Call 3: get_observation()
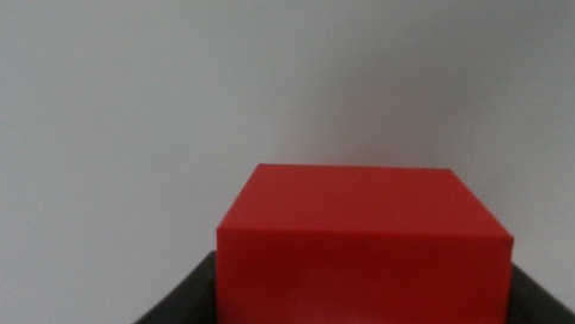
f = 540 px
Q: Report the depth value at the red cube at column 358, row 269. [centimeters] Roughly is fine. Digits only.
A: 9
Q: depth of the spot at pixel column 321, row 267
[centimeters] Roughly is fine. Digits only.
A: 9
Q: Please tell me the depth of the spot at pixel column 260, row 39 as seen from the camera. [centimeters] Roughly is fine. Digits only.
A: 15
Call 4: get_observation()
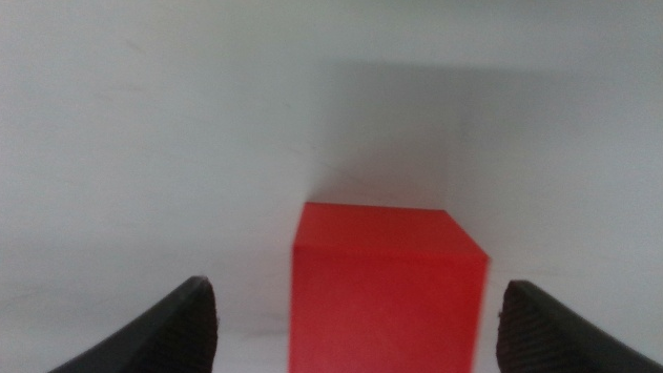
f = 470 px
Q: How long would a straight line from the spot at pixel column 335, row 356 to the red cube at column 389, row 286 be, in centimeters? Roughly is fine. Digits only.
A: 2
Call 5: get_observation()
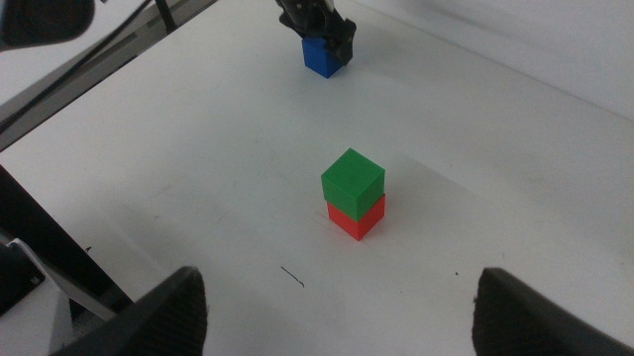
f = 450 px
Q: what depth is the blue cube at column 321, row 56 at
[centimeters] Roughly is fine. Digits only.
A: 68
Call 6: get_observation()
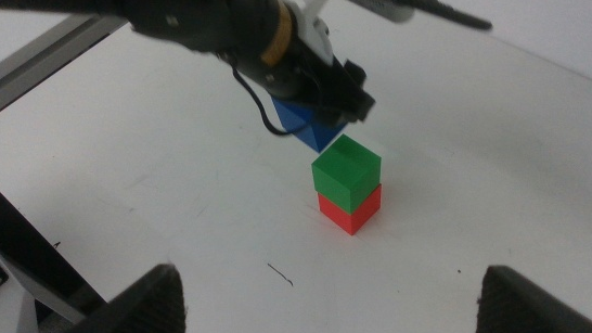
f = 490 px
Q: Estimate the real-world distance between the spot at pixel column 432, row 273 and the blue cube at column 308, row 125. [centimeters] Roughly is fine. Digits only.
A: 22
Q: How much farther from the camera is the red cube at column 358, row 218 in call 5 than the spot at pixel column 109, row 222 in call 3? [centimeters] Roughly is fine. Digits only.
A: 33
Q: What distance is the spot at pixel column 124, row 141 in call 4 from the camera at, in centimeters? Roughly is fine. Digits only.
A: 15
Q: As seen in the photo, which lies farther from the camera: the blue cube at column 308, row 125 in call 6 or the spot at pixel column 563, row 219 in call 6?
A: spot at pixel column 563, row 219 in call 6
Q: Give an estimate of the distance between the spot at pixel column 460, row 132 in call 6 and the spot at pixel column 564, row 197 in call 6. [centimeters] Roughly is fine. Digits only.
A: 14
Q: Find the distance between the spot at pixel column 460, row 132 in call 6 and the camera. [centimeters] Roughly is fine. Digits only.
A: 61
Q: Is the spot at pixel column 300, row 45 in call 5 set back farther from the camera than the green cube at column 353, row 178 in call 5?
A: yes
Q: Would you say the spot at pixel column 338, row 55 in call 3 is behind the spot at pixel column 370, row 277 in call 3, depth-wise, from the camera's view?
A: yes
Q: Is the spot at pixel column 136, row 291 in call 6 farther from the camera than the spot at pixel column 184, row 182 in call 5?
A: no
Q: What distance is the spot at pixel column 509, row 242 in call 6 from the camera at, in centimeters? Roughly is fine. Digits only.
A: 52
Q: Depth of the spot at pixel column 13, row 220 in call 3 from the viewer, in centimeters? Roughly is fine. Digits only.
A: 17
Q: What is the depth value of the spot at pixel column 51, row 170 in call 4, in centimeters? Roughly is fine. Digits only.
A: 15
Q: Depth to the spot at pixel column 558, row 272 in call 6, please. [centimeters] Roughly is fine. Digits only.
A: 49
